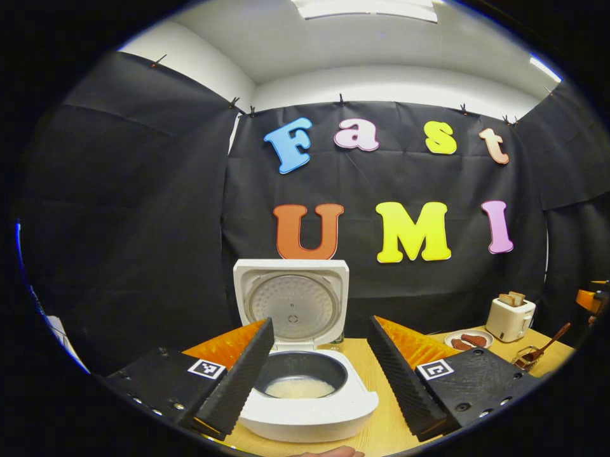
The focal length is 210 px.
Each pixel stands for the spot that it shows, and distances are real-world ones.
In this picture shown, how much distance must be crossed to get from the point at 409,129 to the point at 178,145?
108.0cm

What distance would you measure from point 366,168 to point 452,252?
560 millimetres

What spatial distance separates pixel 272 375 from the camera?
1.050 feet

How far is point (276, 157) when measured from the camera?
36.50 inches

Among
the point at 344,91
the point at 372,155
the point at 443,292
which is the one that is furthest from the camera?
the point at 344,91

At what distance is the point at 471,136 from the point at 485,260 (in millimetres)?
748

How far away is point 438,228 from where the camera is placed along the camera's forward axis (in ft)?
2.35

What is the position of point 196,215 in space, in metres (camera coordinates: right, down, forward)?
(-0.461, -0.063, 0.767)

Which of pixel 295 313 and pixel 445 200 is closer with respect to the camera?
pixel 295 313

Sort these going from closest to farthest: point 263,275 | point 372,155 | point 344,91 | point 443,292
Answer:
point 263,275 < point 443,292 < point 372,155 < point 344,91

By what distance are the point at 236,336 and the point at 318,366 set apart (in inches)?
13.69

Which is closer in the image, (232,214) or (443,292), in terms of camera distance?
(443,292)

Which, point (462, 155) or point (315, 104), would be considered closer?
point (462, 155)

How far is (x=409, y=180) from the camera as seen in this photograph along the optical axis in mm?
776

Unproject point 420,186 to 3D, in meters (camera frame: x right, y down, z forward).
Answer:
(0.495, -0.210, 0.762)

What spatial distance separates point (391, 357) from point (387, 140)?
981mm

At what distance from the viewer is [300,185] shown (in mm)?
879

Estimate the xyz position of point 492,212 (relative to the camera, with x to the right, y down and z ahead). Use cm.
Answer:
(85.4, -8.8, 63.5)

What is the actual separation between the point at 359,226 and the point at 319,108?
76.2 centimetres

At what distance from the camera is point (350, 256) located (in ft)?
2.56

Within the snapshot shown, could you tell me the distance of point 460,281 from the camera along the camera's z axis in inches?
25.70

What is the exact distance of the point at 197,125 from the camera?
0.75 m

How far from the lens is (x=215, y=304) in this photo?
30.35 inches
